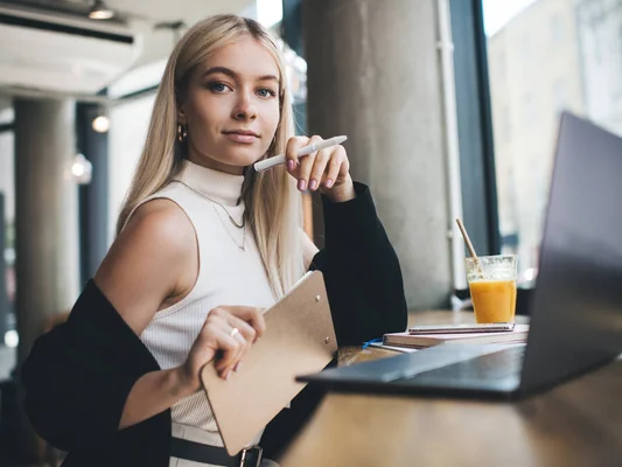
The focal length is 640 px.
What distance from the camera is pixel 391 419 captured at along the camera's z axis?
0.64 metres

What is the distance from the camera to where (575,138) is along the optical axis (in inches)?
22.8

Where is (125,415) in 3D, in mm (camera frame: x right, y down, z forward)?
(-271, 265, 928)

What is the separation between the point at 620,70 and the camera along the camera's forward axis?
2361 millimetres

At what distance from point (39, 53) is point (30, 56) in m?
0.09

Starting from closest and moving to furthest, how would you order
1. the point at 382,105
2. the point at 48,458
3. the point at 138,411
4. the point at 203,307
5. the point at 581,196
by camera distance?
the point at 581,196, the point at 138,411, the point at 203,307, the point at 382,105, the point at 48,458

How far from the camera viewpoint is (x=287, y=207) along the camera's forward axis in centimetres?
146

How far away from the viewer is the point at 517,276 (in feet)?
4.67

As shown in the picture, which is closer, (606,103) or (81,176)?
(606,103)

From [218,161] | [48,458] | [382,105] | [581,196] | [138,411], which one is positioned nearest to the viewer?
[581,196]

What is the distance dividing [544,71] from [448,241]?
81 cm

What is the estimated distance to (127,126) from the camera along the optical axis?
688cm

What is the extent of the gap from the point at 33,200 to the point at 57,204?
0.76 ft

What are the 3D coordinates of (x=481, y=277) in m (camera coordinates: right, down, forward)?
(0.38, 0.10, 1.42)

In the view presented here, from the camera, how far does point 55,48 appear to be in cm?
467

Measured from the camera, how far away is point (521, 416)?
599 mm

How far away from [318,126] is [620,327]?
177 centimetres

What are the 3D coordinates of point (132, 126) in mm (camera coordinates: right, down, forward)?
(-1912, -1143, 6810)

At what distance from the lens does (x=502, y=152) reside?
9.16 ft

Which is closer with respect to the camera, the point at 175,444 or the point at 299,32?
the point at 175,444

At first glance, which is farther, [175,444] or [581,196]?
[175,444]

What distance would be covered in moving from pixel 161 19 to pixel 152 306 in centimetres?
437

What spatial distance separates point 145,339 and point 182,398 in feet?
0.58
